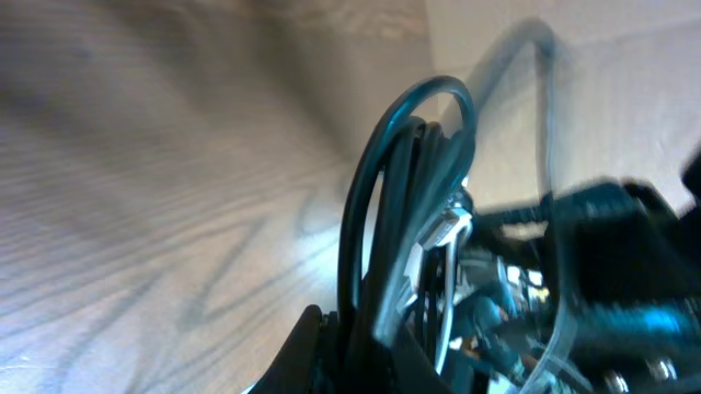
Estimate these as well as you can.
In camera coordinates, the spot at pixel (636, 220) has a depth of 16cm.
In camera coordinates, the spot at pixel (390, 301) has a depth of 8cm.
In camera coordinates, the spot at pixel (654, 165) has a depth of 69cm.
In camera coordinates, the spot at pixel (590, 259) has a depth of 17cm.
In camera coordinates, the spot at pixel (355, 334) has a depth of 8cm.
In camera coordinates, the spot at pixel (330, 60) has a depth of 45cm.
